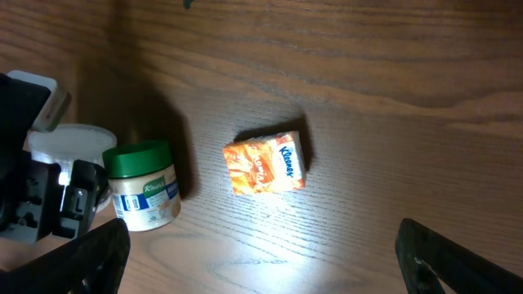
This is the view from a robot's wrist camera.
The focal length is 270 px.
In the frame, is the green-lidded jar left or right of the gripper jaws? Left.
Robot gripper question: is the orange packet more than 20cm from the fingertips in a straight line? No.
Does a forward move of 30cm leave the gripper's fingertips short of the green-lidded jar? No.
